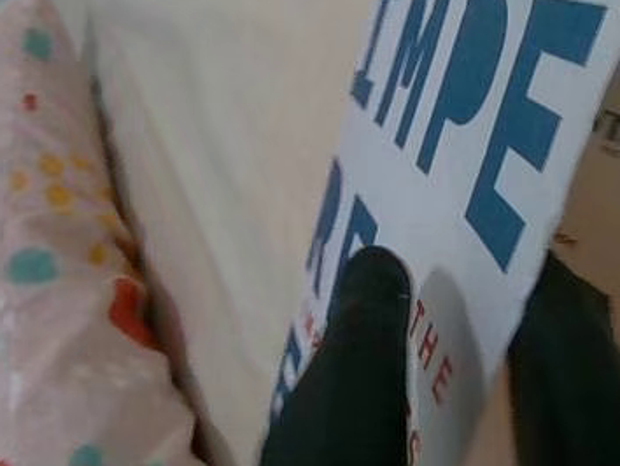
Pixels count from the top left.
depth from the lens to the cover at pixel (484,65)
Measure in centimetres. 11.2 cm
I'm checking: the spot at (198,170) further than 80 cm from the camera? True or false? false
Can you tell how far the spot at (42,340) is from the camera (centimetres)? 33.0 cm
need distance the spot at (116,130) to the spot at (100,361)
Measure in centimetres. 21.5 cm
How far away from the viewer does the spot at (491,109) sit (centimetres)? 10.7 cm
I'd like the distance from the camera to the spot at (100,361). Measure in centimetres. 33.0 cm
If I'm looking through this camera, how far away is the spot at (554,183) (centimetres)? 8.3 cm
